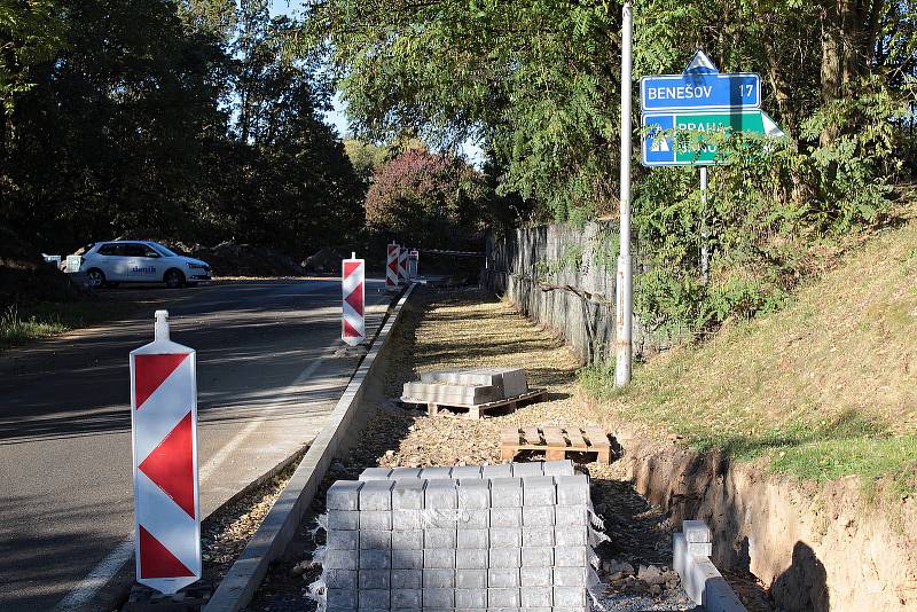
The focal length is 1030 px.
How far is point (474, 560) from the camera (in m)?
4.73
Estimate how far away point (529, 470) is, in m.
5.50
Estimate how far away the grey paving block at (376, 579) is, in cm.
474.2
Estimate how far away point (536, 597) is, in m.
4.76
